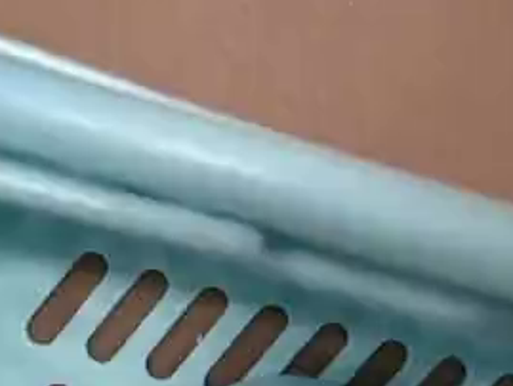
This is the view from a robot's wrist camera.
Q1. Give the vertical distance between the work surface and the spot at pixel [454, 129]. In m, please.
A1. Its height is 0.000 metres.

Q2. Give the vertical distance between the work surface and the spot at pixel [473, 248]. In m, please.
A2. Its height is 0.155 metres.

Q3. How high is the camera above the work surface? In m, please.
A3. It's 0.218 metres up.

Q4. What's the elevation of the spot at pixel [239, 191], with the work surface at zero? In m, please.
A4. Its height is 0.155 metres.

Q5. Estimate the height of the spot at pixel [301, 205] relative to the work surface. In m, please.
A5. It's 0.155 metres up.

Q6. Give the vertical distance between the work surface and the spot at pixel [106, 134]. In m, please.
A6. Its height is 0.155 metres.

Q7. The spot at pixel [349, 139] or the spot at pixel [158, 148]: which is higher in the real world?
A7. It's the spot at pixel [158, 148].

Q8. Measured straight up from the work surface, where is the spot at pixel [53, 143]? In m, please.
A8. Its height is 0.155 metres.

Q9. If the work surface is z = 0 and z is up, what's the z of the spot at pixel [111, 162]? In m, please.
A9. It's 0.154 metres up.

